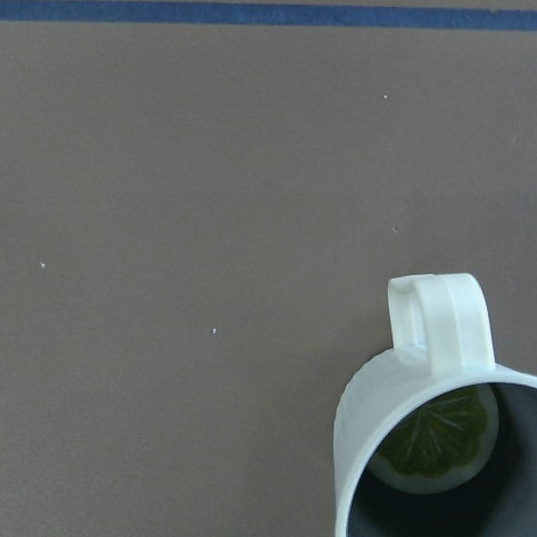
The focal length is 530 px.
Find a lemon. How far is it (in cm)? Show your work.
Location: (437, 448)
Opposite edges: (377, 476), (498, 415)
Apparent span = √((498 − 377)² + (476 − 415)²) = 136 px
Real span ≈ 5.8 cm
Depth = focal length × real span / apparent span = 530 × 5.8 / 136 = 22.6 cm
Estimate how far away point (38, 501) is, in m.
0.224
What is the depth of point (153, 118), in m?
0.232
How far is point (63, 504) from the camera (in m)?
0.224
